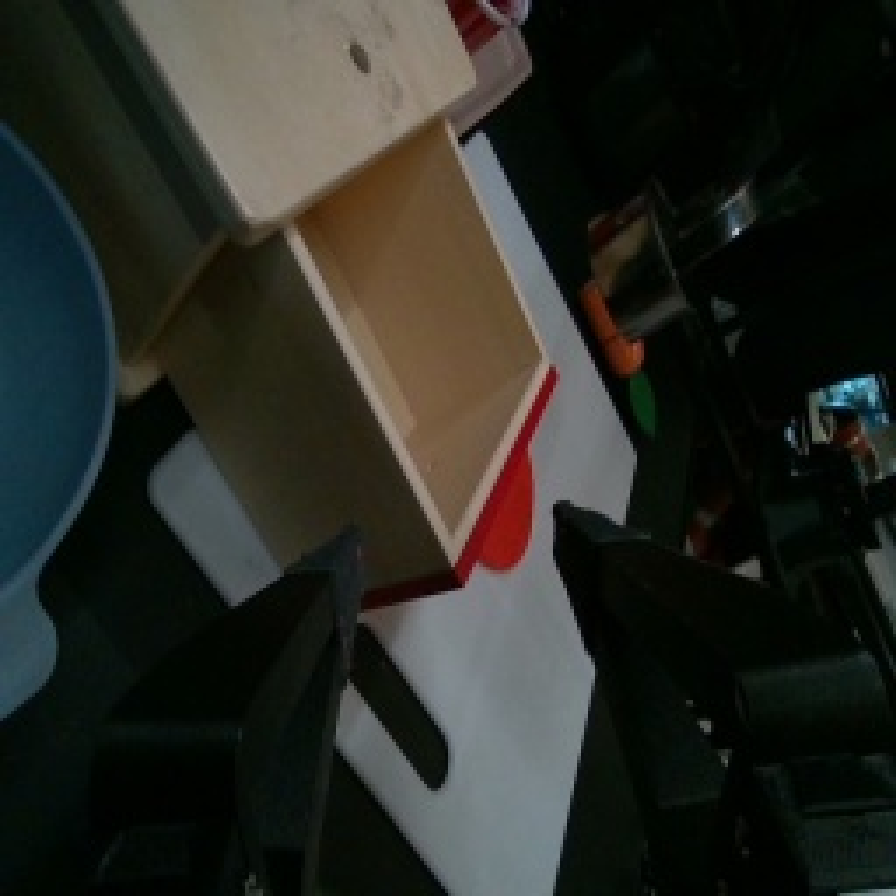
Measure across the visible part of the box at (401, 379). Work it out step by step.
True span ≈ 14.4 cm
Edge pixels: (228, 482), (523, 307)
Span in pixels = √((523 − 228)² + (482 − 307)²) = 343 px
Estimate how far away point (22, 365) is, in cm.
16.9
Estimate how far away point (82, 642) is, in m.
0.182
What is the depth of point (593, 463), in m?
0.455
